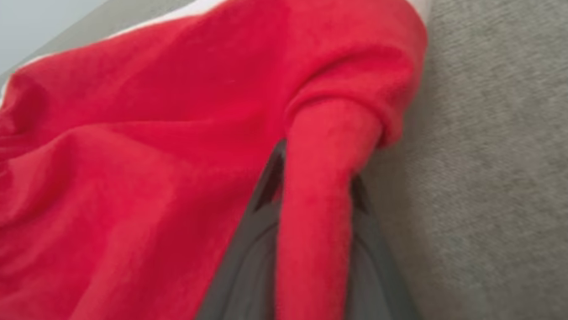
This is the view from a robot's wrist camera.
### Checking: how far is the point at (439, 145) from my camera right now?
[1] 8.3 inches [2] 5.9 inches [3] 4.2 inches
3

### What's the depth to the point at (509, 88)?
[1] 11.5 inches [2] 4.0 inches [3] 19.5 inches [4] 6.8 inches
2

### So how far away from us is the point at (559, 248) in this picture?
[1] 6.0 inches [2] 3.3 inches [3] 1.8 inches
2

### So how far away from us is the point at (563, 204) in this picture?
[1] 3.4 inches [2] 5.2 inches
1

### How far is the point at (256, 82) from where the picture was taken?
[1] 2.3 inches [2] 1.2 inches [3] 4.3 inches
3

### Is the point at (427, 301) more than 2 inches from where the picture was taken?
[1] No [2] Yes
2

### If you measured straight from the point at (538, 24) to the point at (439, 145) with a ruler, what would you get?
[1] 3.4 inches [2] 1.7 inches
2

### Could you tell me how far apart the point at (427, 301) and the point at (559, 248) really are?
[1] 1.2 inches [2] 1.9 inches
1

